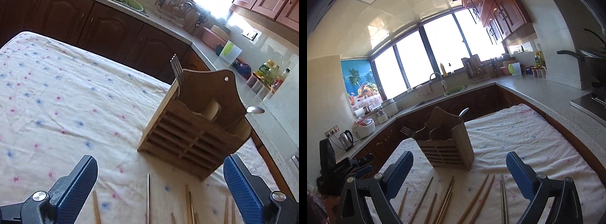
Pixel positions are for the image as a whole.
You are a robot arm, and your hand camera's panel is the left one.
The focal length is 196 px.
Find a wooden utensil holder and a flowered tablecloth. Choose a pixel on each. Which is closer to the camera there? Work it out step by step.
Wooden utensil holder: at (197, 131), depth: about 29.4 cm
Flowered tablecloth: at (19, 100), depth: about 25.9 cm
Depths: 25.9 < 29.4
Closer to the camera: flowered tablecloth
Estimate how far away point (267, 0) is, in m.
1.10
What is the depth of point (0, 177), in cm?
15.8
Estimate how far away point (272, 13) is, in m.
1.02
